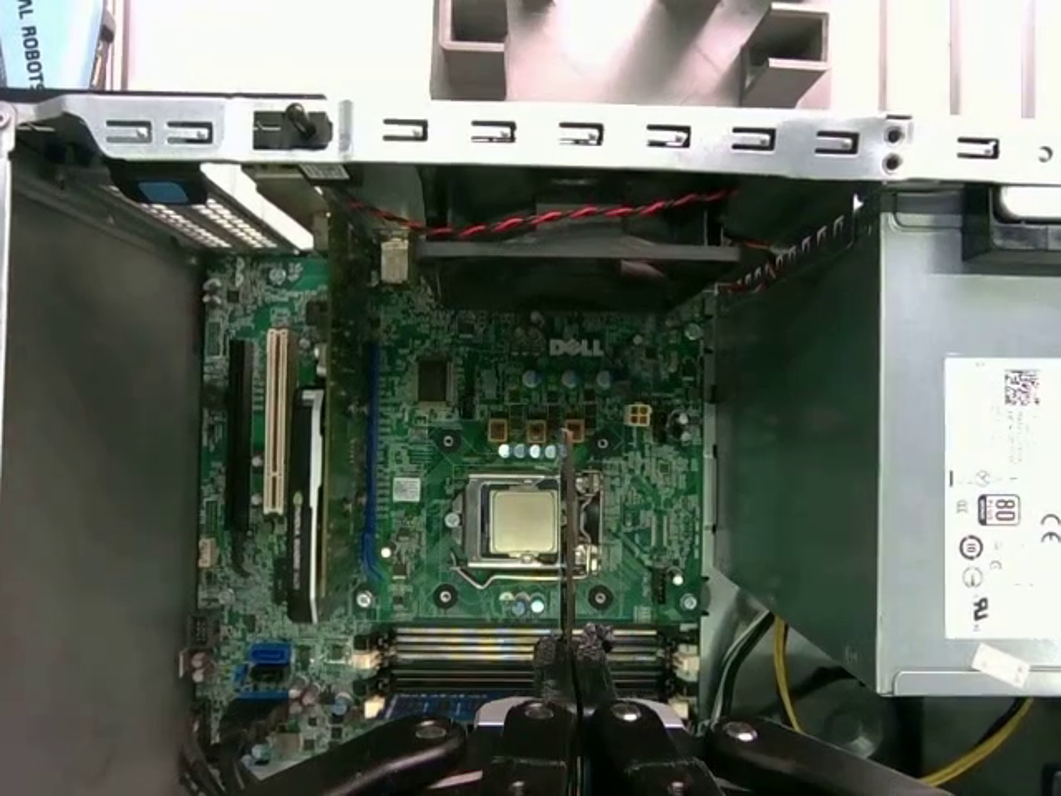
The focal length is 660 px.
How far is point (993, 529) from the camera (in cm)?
18.0
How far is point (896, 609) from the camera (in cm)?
18.0
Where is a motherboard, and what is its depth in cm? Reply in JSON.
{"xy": [392, 431], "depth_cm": 31.9}
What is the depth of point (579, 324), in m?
0.322
